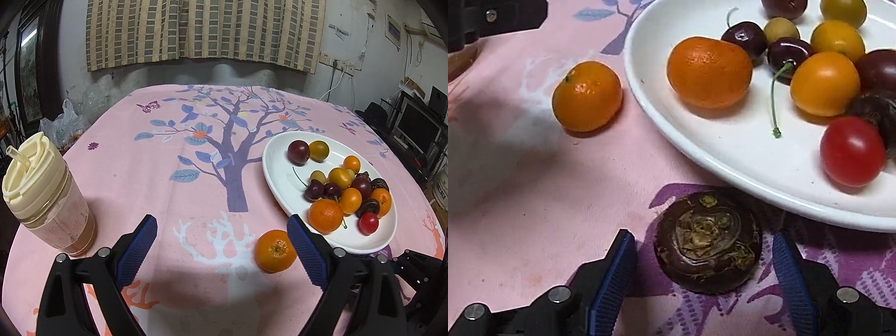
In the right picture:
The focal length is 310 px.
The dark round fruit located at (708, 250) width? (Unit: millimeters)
Approx. 40 millimeters.
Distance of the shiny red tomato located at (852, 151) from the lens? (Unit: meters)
Approx. 0.115 meters.
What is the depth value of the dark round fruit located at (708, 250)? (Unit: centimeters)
Approx. 10.4 centimeters.
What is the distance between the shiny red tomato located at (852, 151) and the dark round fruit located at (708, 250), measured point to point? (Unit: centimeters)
Approx. 7.0 centimeters.
